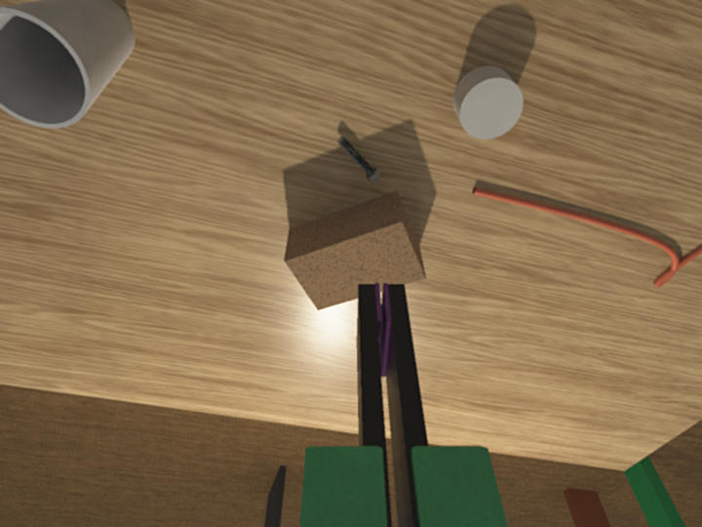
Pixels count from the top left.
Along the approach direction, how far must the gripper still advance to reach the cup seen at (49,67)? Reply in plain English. 238 millimetres forward.
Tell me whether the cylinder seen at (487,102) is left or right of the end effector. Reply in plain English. I'm going with right.
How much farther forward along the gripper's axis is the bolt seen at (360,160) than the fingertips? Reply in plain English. Looks like 280 millimetres.
